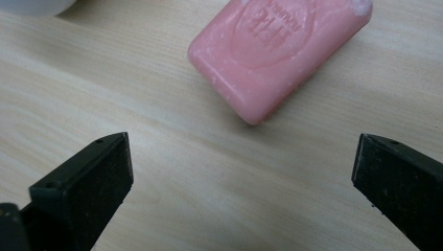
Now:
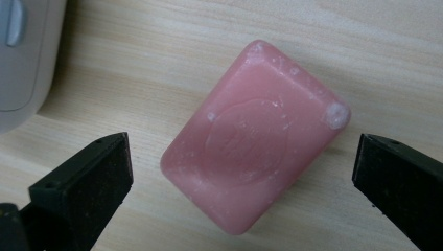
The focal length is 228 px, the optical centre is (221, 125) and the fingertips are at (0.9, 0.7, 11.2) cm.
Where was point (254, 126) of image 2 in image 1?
[284, 9]
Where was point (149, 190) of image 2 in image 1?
[166, 97]
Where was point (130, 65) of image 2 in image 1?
out of view
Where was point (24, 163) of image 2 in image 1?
[46, 68]
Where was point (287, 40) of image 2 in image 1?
out of view
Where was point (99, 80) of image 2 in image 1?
out of view
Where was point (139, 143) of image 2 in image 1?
[163, 51]
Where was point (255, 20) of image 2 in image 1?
out of view
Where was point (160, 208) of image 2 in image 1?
[175, 115]
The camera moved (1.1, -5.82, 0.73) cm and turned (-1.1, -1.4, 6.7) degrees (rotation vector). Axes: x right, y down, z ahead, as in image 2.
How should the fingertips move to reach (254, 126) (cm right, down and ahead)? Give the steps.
Same point in image 1: (284, 9)
Lens distortion: small
Corrected for the turn = (284, 9) rotated by (1.1, 1.4, -6.7) degrees = (276, -4)
Shift in y = -4 − 126 = -130 px
Pixels from centre = -4 − 125 = -129 px
Depth = (focal length × move down − pixels from centre × move ahead) / shift = (228 × (-5.82) − (-129) × 0.73) / (-130) = (-1326.96 − (-94.17)) / (-130) = -1232.79 / (-130) = 9.5 cm
Right of the camera = (x − centre x) × depth / focal length = (254 − 221) × 9.5 / 228 = 1.4 cm
Down from the camera = (y − centre y) × depth / focal length = (126 − 125) × 9.5 / 228 = 0.0 cm
From the fingertips = (right, down, depth) − fingertips = (1.4, 0.0, 9.5) − (0.9, 0.7, 11.2) = (0.5, -0.7, -1.7) cm
Between the fingers? maybe
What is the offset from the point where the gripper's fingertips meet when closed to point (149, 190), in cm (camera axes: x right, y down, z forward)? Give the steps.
Same point in image 1: (166, 97)
Lens distortion: small
Corrected for the turn = (166, 97) rotated by (1.1, 1.4, -6.7) degrees = (169, 99)
Shift in y = 99 − 190 = -91 px
Pixels from centre = 99 − 125 = -26 px
Depth = (focal length × move down − pixels from centre × move ahead) / shift = (228 × (-5.82) − (-26) × 0.73) / (-91) = (-1326.96 − (-18.98)) / (-91) = -1307.98 / (-91) = 14.4 cm
Right of the camera = (x − centre x) × depth / focal length = (149 − 221) × 14.4 / 228 = -4.5 cm
Down from the camera = (y − centre y) × depth / focal length = (190 − 125) × 14.4 / 228 = 4.1 cm
From the fingertips = (right, down, depth) − fingertips = (-4.5, 4.1, 14.4) − (0.9, 0.7, 11.2) = (-5.4, 3.4, 3.2) cm
Between the fingers? no
